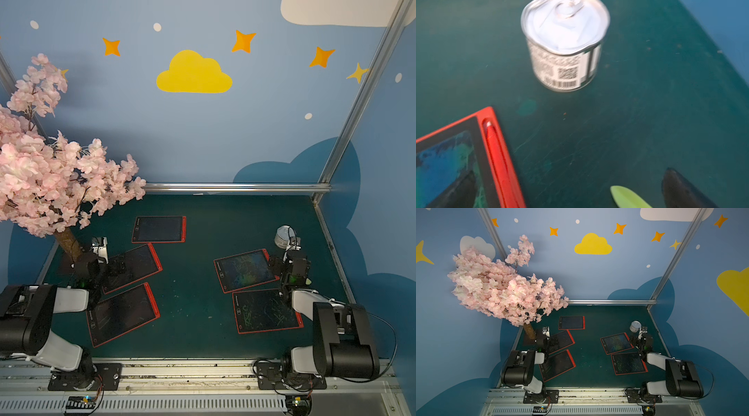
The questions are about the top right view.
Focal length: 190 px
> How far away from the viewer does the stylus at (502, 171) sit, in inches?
6.5 in
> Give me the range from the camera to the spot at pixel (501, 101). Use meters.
0.191 m
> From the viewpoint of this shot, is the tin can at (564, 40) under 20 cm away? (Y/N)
Y
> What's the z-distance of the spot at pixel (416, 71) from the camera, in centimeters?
19.2 cm
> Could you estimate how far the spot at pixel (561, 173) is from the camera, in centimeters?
17.2 cm
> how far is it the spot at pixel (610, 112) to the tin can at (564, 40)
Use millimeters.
85 mm
